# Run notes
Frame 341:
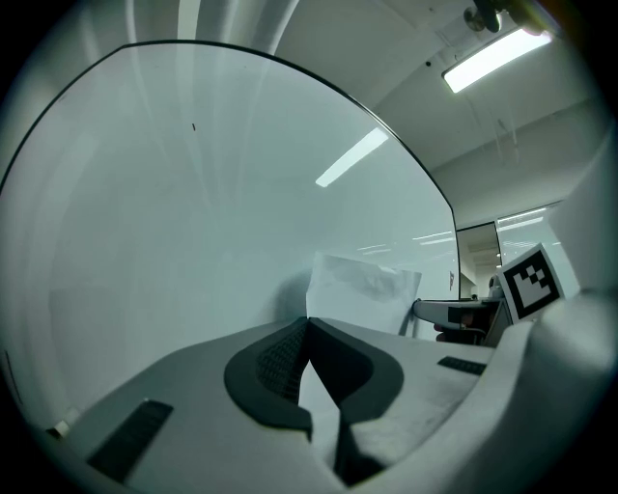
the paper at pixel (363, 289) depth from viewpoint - 15.3 centimetres
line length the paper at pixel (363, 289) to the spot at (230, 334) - 13.4 centimetres
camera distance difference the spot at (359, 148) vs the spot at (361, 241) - 3.4 centimetres
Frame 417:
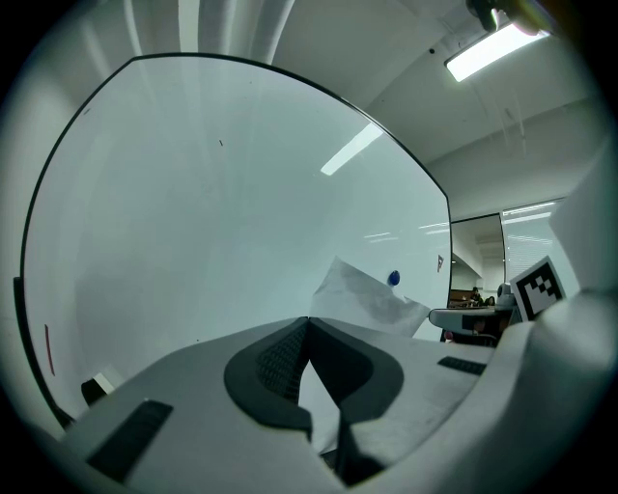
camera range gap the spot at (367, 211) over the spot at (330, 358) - 16.9 centimetres
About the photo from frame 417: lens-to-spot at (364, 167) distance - 25.6 centimetres
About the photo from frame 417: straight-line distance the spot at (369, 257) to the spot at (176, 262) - 27.2 centimetres
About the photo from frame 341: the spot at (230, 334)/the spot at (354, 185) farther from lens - the spot at (354, 185)
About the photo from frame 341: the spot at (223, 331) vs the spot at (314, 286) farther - the spot at (314, 286)
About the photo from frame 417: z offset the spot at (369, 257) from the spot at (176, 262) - 11.1 centimetres
